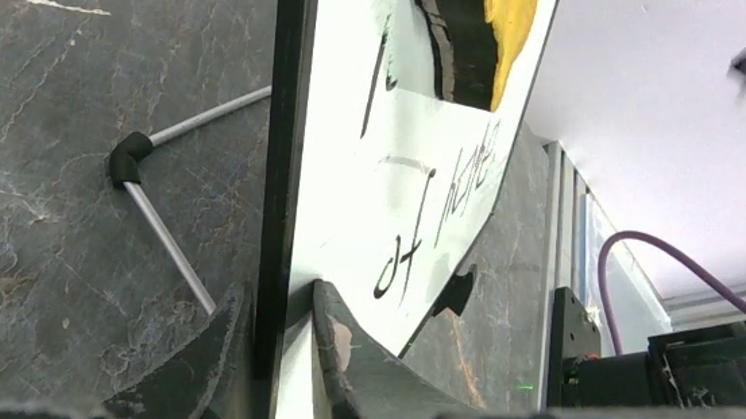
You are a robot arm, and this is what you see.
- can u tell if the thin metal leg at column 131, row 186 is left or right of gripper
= left
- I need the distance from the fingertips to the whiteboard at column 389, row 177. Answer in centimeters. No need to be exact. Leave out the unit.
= 5
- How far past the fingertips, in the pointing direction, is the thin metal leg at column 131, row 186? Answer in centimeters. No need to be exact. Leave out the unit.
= 8
